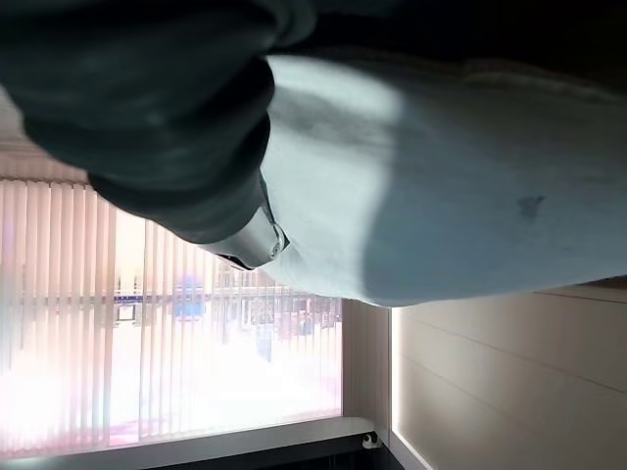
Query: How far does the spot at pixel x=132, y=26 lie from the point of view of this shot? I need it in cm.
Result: 11.2cm
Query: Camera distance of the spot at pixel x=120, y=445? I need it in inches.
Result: 61.4in
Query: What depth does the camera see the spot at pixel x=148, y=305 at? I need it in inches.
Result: 61.9in
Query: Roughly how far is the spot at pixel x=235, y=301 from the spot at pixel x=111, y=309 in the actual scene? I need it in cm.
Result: 59.6cm
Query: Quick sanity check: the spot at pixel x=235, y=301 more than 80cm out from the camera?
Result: yes
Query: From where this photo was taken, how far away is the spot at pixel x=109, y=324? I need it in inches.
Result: 60.0in
